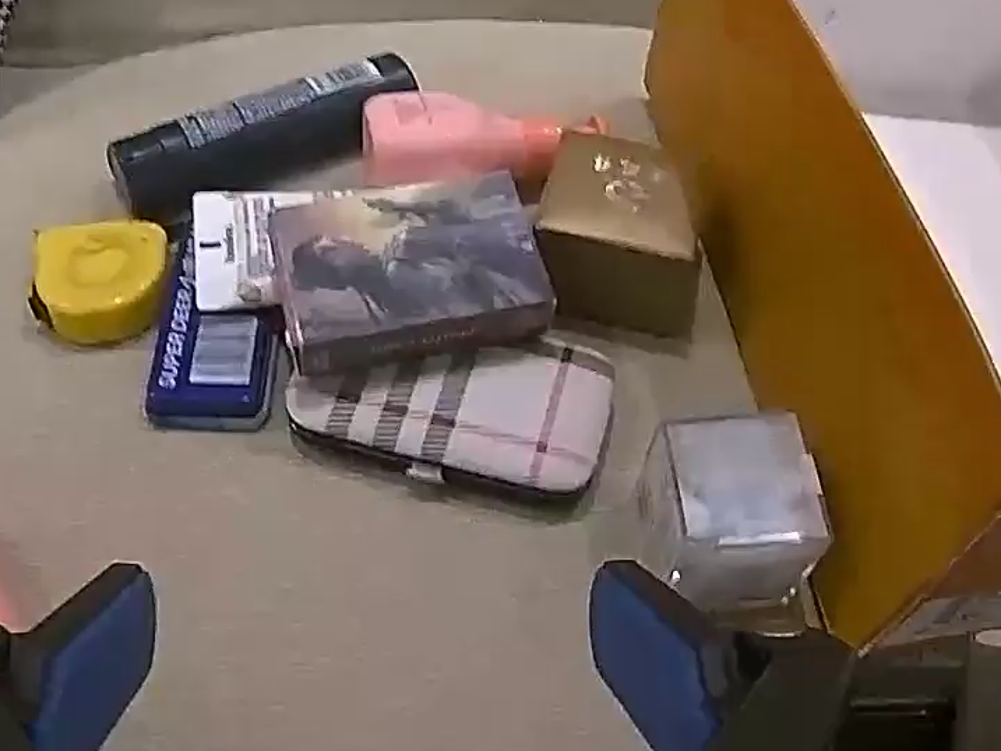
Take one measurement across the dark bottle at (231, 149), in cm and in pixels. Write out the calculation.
Actual span: about 13.0 cm
Edge pixels: (119, 188), (416, 85)
Apparent span = sqrt((416 - 119)^2 + (188 - 85)^2) = 314 px
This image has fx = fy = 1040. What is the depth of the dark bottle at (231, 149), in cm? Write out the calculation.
Depth = focal length * actual span / apparent span = 1040 * 13.0 / 314 = 43.1 cm
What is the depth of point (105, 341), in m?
0.367
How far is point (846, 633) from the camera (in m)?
0.274
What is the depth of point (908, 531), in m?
0.248
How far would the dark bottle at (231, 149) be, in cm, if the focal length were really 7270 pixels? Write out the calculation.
Depth = focal length * actual span / apparent span = 7270 * 13.0 / 314 = 301.0 cm
